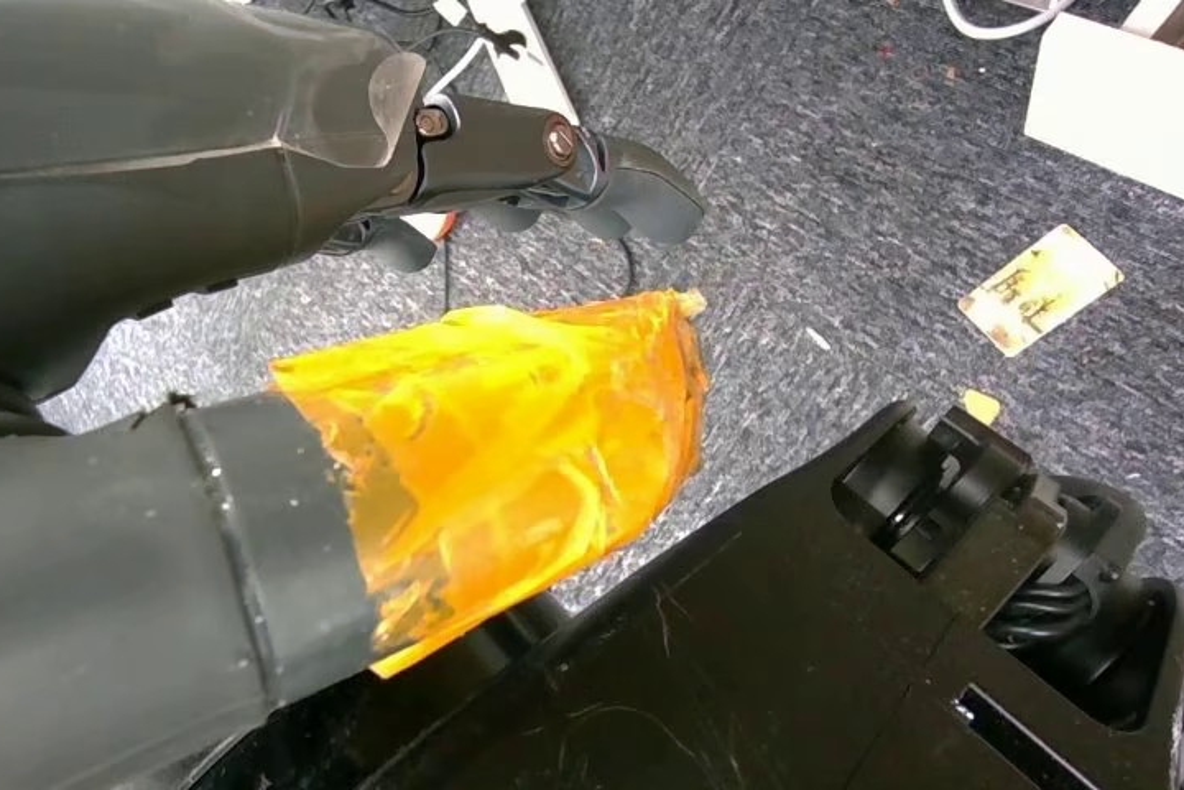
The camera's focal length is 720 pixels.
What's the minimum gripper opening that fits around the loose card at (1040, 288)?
Around 5.2 cm
